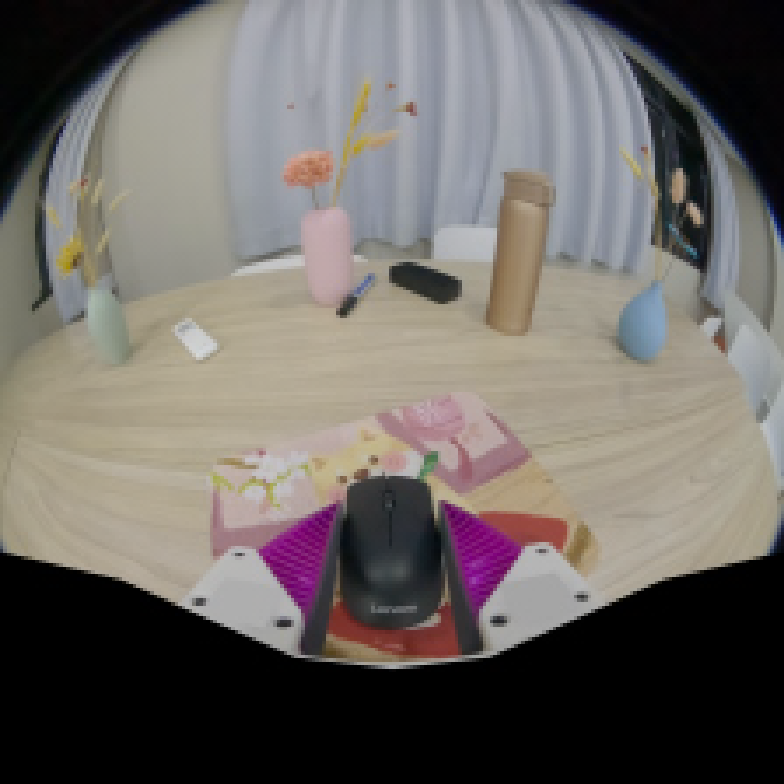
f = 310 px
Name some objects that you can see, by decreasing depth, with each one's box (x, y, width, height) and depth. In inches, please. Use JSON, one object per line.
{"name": "white chair", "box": [430, 224, 67, 38], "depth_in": 35.8}
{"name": "pink vase", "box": [301, 206, 53, 102], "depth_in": 14.7}
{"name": "white remote control", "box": [172, 318, 45, 42], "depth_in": 14.3}
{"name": "blue vase", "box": [620, 280, 48, 80], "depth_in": 12.4}
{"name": "orange flower", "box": [284, 150, 48, 39], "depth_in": 11.0}
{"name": "brown water bottle", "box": [486, 172, 70, 164], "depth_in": 10.6}
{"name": "colorful mouse pad", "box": [210, 392, 388, 270], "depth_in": 9.5}

